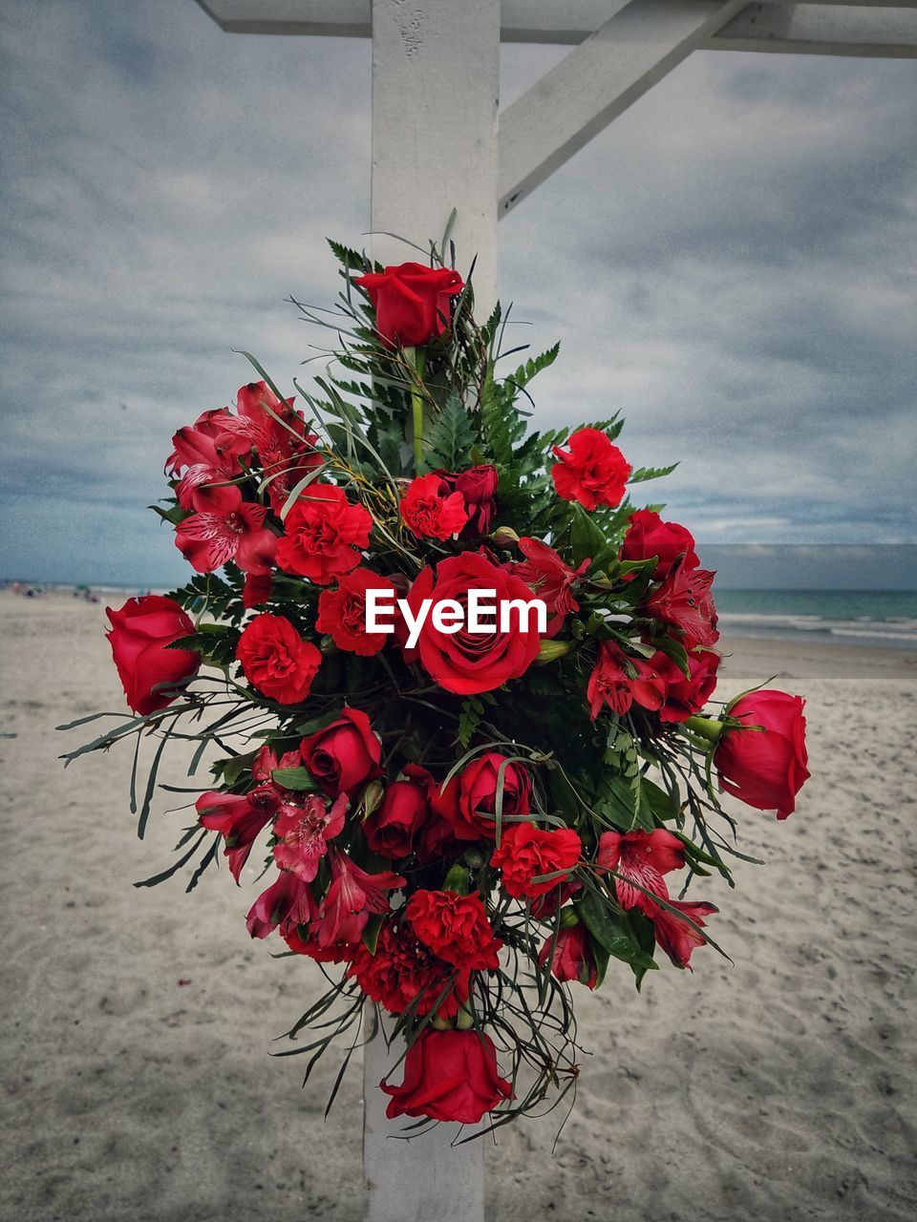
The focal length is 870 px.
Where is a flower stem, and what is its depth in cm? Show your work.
Pixel: (417, 401)
Endpoints: (415, 348), (418, 474)
Span in pixels = sqrt((418 - 415)^2 + (474 - 348)^2) = 126 px
True span: about 7.5 cm
Depth = focal length * true span / span in pixels = 870 * 7.5 / 126 = 51.8 cm
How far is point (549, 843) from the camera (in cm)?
40.6
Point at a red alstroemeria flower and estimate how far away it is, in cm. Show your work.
Pixel: (650, 877)
Endpoints: (619, 832), (690, 967)
Span in pixels = sqrt((690 - 619)^2 + (967 - 832)^2) = 153 px
True span: about 7.8 cm
Depth = focal length * true span / span in pixels = 870 * 7.8 / 153 = 44.4 cm
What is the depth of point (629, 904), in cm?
44.0
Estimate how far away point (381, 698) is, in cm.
48.4
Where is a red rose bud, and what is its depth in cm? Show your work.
Pixel: (449, 1078)
Endpoints: (385, 1091), (497, 1068)
Span in pixels = sqrt((497 - 385)^2 + (1091 - 1068)^2) = 114 px
True span: about 6.1 cm
Depth = focal length * true span / span in pixels = 870 * 6.1 / 114 = 46.6 cm
